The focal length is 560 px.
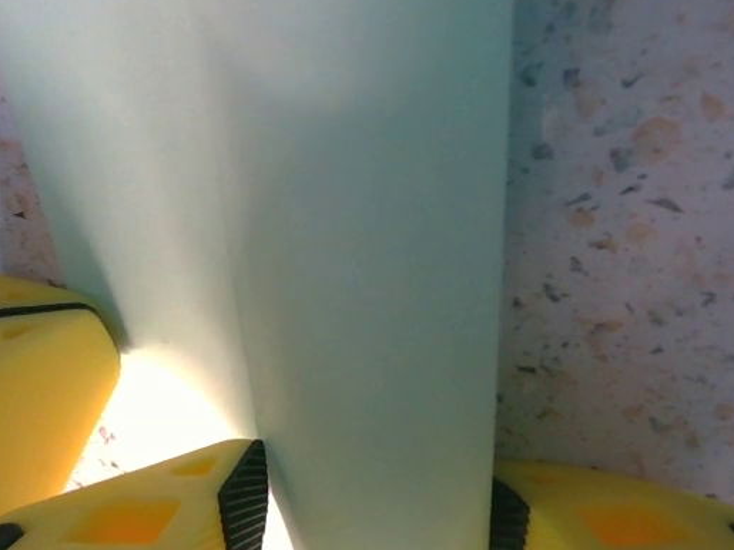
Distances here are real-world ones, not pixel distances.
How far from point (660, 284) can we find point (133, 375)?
9.6cm

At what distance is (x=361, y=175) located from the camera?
0.222 feet

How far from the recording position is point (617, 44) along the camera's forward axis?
5.6cm

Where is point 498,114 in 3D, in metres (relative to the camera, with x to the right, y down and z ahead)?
(0.014, -0.018, 0.061)

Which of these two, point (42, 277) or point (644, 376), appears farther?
point (42, 277)

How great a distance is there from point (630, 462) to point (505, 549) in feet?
0.072

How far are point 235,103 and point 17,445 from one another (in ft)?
0.200

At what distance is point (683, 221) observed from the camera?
61mm

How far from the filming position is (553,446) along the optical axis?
81 mm

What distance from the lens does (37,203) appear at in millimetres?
101

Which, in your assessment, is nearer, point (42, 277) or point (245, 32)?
point (245, 32)

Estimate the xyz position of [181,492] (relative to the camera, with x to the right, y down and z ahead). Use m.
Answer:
(-0.024, 0.028, 0.072)

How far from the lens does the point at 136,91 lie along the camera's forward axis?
0.080 meters

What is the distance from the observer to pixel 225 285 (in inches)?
3.47

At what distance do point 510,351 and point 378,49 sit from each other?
4.3cm

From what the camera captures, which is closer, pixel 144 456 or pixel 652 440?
pixel 652 440

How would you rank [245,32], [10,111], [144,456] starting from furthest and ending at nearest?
[144,456], [10,111], [245,32]

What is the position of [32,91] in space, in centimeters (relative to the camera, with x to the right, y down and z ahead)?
(-5.5, -3.0, 8.9)

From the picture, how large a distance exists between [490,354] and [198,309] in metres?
0.050

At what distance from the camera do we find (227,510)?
0.244ft

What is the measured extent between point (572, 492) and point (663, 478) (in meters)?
0.015

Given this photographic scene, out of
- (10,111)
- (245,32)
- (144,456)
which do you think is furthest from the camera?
(144,456)

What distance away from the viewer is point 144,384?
0.111m
